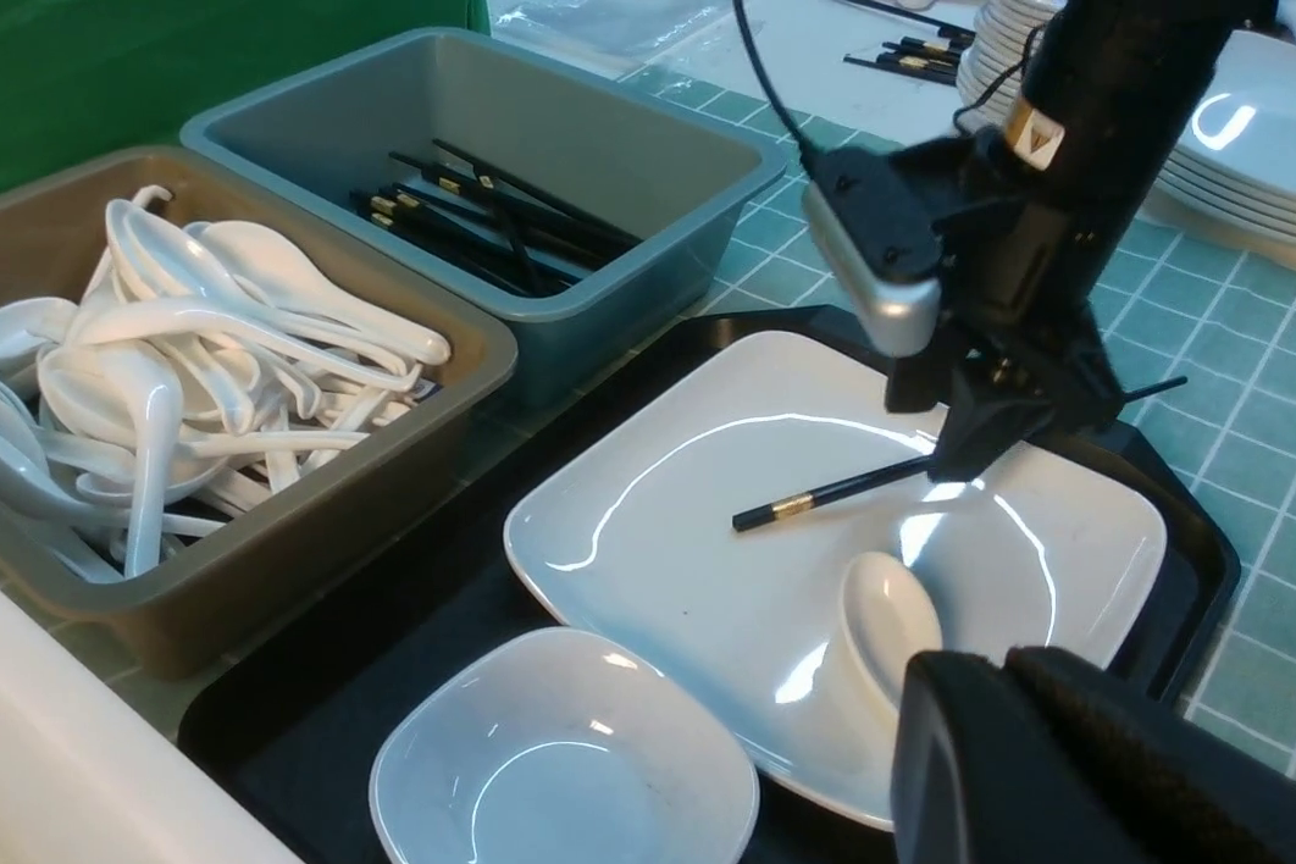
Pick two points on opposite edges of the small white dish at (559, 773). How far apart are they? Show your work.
True size ~ 13.4 cm
Edges: (378, 753), (745, 753)
Size in the image = 745 - 378 = 367 px
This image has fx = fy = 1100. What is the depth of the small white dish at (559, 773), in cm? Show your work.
Distance = focal length * true size / size in the image = 1100 * 13.4 / 367 = 40.2 cm
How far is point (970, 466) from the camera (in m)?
0.481
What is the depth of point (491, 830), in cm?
40.8
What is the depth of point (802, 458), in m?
0.557
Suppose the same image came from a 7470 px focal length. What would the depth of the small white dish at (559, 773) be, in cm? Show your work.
Distance = focal length * true size / size in the image = 7470 * 13.4 / 367 = 272.7 cm
